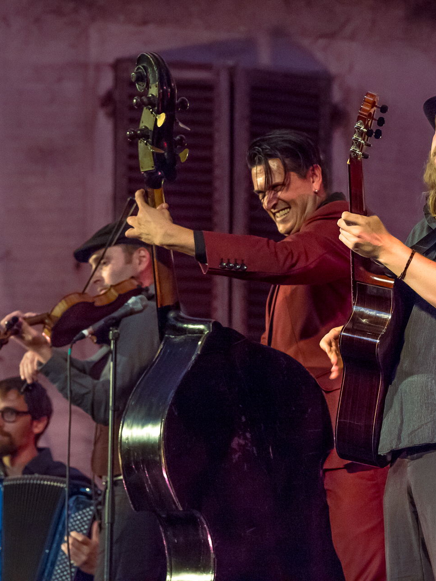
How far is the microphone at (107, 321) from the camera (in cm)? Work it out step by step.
Opposite edges: (71, 344), (145, 295)
Actual size across the view ≈ 34.8 cm
Size in the image = √((145 - 71)² + (344 - 295)²) = 89 px
Focal length ≈ 1890 px
Distance = focal length × actual size / size in the image = 1890 × 34.8 / 89 = 739.0 cm
